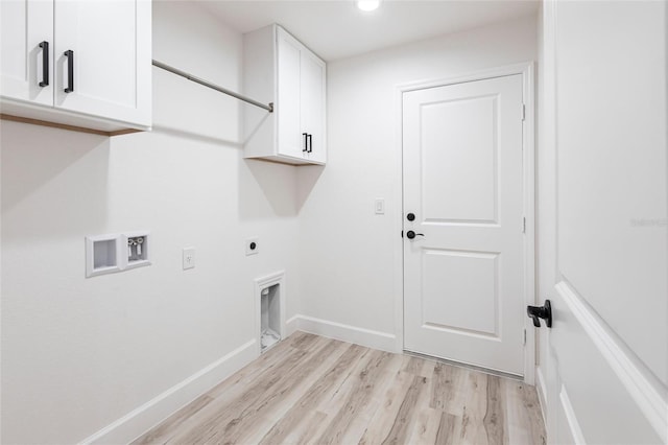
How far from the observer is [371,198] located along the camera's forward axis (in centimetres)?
260

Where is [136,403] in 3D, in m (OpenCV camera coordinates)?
(-1.02, 0.93, 1.64)

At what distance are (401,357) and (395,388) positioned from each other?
0.43 m

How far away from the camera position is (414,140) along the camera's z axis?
95.4 inches

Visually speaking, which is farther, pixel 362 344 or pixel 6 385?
pixel 362 344

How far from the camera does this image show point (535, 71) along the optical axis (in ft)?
6.72

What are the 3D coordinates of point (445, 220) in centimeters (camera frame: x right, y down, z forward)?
(83, -1, 236)

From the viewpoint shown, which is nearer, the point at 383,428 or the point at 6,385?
the point at 6,385

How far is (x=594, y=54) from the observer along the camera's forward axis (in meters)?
0.42

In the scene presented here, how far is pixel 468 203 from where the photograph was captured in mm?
2270

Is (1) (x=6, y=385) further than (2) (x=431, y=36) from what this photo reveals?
No

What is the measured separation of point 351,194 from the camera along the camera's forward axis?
268cm

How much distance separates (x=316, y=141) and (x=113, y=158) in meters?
1.48

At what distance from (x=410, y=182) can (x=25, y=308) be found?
2265mm

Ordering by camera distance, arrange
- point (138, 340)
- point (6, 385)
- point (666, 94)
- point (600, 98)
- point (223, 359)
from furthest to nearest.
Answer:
point (223, 359), point (138, 340), point (6, 385), point (600, 98), point (666, 94)

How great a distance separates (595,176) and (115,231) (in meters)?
1.80

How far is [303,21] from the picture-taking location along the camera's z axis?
2.14 metres

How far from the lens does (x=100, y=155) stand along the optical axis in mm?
1475

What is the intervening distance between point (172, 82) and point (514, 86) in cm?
215

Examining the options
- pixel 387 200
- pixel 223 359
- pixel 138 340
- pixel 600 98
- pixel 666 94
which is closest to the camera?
pixel 666 94

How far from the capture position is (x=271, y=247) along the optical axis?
2.60 m

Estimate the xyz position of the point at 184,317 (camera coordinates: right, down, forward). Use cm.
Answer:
(-90, 56, 190)

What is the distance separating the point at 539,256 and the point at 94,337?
8.29 feet
